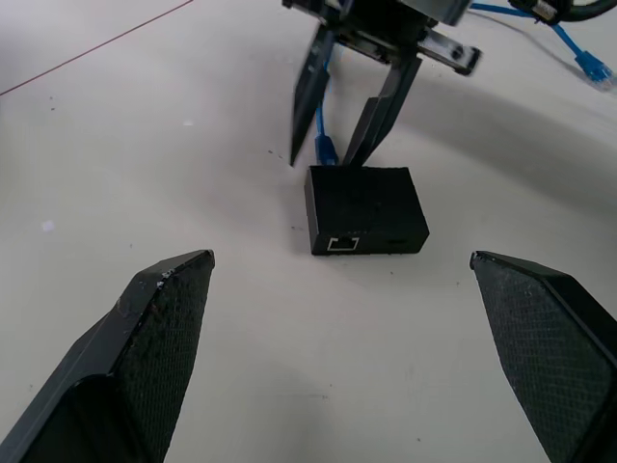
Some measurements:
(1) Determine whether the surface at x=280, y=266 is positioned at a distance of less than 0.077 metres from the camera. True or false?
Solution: false
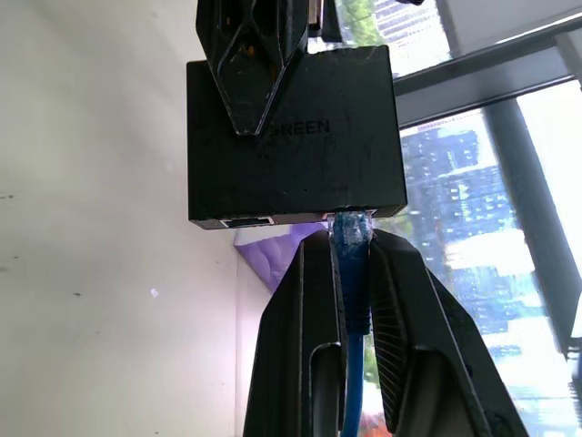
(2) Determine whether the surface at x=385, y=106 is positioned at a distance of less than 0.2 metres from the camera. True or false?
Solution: true
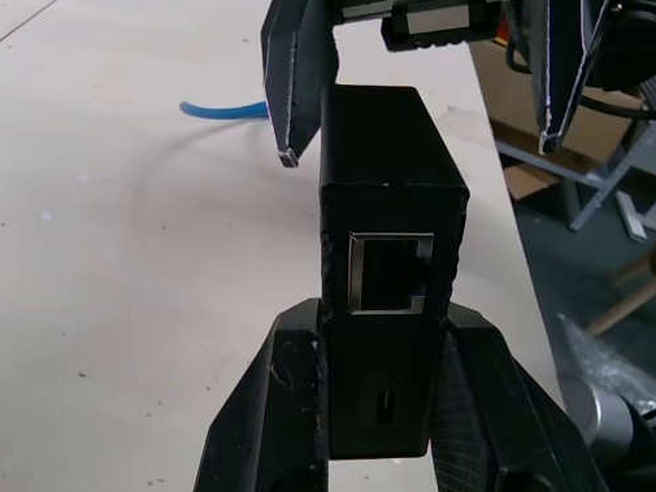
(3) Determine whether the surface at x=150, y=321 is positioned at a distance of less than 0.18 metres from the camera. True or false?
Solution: false
